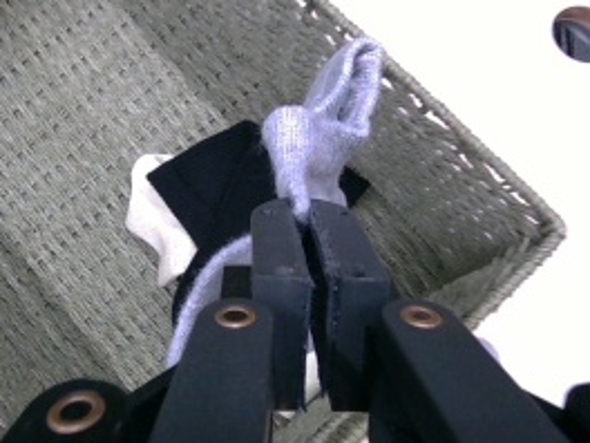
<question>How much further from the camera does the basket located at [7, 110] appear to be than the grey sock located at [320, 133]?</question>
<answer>by 7.6in</answer>
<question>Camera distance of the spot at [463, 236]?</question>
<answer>Approximately 11.4in.</answer>
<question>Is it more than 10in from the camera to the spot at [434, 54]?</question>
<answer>yes</answer>
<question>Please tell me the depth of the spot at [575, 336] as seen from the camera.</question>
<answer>Somewhere near 13.2in.</answer>
